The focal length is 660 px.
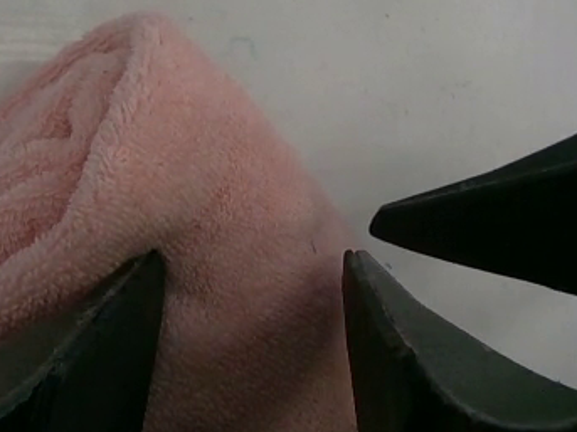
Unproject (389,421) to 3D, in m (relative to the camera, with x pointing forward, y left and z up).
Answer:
(0.094, -0.014, -0.028)

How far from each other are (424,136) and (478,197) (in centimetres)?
14.0

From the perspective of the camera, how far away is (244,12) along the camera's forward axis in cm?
25.1

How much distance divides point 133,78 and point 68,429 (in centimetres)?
7.5

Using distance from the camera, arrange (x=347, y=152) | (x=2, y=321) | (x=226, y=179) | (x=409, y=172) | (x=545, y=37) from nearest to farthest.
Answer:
1. (x=2, y=321)
2. (x=226, y=179)
3. (x=347, y=152)
4. (x=409, y=172)
5. (x=545, y=37)

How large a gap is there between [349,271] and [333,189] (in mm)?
151

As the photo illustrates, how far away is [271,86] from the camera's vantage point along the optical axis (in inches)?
10.25

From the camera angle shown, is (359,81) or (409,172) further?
(409,172)

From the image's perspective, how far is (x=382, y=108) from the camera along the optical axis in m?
0.31

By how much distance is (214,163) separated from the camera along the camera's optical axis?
0.14m

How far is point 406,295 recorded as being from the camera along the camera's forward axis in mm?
115

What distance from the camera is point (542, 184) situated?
0.19m

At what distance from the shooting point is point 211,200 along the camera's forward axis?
0.14 meters

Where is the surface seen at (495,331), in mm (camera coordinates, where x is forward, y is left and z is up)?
(377, -117, -65)

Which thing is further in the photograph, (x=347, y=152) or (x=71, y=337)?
(x=347, y=152)

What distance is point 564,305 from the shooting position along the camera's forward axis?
441 mm

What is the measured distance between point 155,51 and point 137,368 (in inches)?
2.58

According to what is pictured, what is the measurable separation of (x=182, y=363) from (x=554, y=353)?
34.7 centimetres

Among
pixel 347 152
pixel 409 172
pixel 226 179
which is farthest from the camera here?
pixel 409 172

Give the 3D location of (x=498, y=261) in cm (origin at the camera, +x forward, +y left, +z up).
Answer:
(21.5, -6.8, -1.4)

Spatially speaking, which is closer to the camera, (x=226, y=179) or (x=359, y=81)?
(x=226, y=179)

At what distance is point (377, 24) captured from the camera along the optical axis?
0.31m

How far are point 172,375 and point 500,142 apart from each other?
298 mm
